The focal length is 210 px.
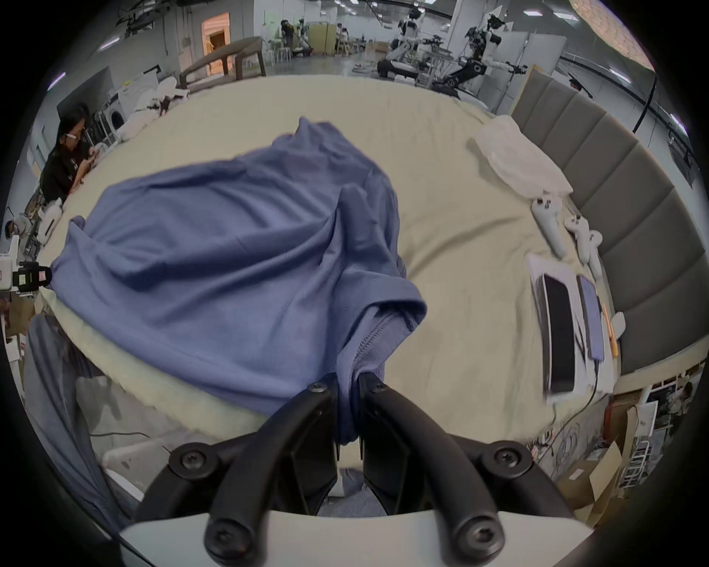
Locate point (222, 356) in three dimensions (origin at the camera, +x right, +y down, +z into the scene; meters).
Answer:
(-0.106, 0.058, 0.140)

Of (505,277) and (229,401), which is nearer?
(229,401)

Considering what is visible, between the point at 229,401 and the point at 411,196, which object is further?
the point at 411,196

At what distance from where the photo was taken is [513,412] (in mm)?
147

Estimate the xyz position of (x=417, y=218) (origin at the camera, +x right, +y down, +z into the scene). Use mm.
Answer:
(74, -78, 235)

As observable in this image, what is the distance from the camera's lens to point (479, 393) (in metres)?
0.155

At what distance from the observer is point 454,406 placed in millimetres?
149

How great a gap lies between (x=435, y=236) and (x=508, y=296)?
114 millimetres

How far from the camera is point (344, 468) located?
0.121m

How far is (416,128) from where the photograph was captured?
0.363 metres

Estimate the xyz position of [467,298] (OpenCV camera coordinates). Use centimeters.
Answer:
(11.6, 1.5, 19.6)

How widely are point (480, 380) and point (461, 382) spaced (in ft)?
0.075

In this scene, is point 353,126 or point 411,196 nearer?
point 411,196

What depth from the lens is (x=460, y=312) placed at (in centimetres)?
18.8

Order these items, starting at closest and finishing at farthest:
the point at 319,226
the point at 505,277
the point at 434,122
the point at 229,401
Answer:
the point at 229,401
the point at 319,226
the point at 505,277
the point at 434,122

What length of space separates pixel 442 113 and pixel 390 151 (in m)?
0.390

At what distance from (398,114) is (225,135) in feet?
1.271

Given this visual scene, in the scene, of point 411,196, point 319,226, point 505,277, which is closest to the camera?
point 319,226

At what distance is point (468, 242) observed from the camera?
23.0cm

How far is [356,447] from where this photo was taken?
0.131 metres

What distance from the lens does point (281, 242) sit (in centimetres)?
18.1

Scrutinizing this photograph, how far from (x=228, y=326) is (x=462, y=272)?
0.235m

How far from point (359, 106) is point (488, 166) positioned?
332mm
